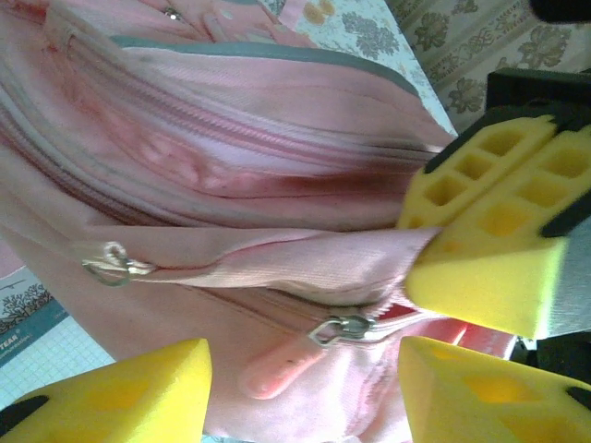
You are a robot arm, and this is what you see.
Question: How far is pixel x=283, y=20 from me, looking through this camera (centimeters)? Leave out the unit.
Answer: 48.8

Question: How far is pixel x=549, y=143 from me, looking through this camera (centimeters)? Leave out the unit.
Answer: 10.0

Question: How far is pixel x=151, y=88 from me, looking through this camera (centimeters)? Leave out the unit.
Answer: 13.0

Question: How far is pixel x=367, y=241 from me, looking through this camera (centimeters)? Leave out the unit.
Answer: 9.8

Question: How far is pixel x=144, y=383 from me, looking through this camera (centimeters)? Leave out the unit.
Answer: 7.0

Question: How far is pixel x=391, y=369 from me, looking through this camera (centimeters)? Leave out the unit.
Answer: 12.4

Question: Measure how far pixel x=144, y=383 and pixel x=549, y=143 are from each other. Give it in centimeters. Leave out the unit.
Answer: 11.8

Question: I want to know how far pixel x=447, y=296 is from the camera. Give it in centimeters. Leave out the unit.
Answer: 9.8

